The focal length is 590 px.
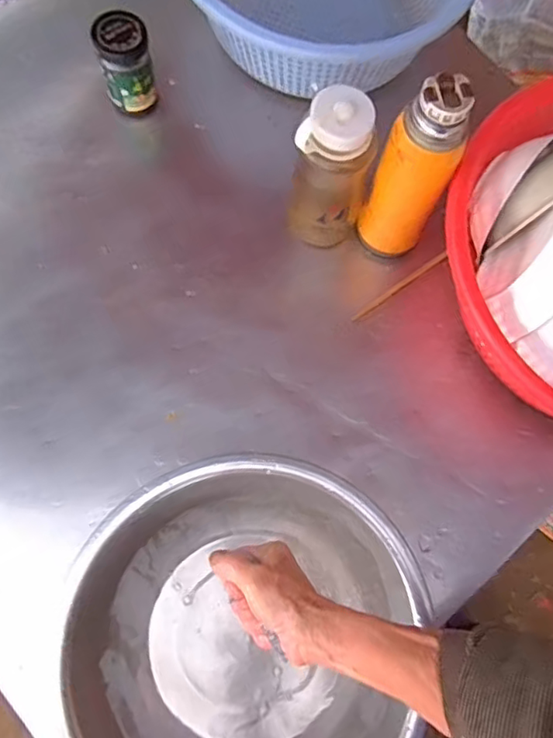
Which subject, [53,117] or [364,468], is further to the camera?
[53,117]

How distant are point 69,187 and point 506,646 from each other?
0.711 meters

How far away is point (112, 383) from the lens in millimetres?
699

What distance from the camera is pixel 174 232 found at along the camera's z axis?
757 mm

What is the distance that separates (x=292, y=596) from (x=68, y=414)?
0.367 m

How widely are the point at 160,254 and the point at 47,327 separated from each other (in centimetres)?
16.2

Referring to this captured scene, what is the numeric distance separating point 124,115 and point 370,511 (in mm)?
607

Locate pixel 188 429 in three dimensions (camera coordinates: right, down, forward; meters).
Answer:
(-0.102, 0.072, 0.687)

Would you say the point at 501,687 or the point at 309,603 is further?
the point at 309,603

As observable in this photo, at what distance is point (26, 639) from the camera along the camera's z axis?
61.8 centimetres

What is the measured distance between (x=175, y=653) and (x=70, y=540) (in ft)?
0.554

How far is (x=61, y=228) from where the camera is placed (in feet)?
2.482

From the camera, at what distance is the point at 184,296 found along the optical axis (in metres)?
0.732

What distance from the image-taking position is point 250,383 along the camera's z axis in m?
0.705

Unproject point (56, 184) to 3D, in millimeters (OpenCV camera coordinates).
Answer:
(-281, -235, 774)

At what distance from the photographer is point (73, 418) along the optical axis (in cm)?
68.9

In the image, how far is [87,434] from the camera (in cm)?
68.7

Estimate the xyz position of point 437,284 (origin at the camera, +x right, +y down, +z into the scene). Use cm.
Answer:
(21.1, -11.0, 76.3)

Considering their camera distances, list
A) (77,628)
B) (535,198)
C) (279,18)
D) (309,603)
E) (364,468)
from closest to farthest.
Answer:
(309,603) → (77,628) → (535,198) → (364,468) → (279,18)

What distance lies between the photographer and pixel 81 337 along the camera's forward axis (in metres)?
0.713

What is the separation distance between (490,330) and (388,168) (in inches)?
7.99

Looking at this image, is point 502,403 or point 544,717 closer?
point 544,717

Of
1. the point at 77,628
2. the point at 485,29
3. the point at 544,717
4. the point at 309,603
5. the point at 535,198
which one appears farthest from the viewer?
the point at 485,29
